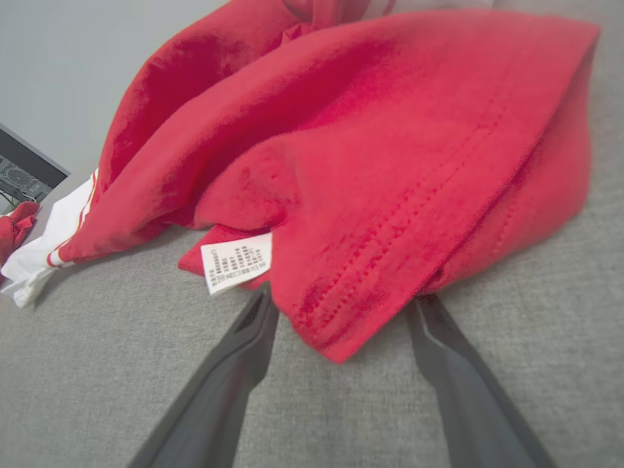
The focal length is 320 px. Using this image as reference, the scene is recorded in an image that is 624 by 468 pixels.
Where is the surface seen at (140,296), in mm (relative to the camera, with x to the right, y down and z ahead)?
(-95, 35, 183)

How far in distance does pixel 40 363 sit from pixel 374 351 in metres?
0.213

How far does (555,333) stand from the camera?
0.071 m

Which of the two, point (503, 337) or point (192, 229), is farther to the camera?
point (192, 229)

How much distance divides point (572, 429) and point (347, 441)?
0.181ft

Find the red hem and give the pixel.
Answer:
(396, 233)

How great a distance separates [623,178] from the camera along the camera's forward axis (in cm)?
8.0

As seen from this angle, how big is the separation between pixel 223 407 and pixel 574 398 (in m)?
0.077

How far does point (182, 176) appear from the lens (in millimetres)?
160

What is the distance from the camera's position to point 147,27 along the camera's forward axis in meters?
0.638

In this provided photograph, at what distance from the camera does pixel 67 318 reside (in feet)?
0.686

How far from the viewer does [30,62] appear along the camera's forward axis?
0.733 m

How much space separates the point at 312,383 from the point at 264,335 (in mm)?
28

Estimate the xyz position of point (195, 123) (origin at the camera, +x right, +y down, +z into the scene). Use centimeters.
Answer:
(-5.3, -5.0, 15.6)

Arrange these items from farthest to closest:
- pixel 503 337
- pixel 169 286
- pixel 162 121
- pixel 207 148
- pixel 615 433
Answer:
1. pixel 162 121
2. pixel 169 286
3. pixel 207 148
4. pixel 503 337
5. pixel 615 433

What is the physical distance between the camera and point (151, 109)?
7.95 inches

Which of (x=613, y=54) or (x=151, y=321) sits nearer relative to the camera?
(x=613, y=54)

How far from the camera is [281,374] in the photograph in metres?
0.107

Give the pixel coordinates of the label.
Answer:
(237,261)
